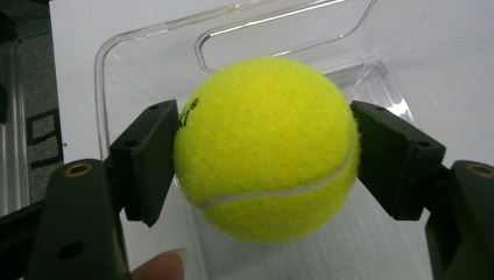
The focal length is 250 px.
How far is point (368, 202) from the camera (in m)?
0.145
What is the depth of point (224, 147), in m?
0.082
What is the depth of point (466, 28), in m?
0.175
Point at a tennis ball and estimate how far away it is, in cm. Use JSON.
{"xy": [266, 152], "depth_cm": 7.8}
